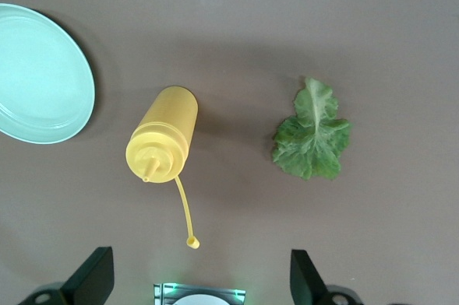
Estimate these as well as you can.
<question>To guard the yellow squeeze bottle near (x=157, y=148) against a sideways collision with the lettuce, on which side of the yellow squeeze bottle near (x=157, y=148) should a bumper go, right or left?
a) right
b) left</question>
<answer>a</answer>
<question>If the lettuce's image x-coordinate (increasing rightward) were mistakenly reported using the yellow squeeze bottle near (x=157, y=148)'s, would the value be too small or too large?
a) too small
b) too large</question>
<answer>a</answer>
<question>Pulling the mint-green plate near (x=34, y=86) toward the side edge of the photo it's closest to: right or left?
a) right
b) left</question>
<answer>b</answer>
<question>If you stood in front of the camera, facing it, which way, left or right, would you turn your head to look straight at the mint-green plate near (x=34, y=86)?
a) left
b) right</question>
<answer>b</answer>
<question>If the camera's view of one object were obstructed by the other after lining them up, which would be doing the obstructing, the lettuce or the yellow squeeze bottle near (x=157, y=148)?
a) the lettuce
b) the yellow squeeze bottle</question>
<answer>b</answer>
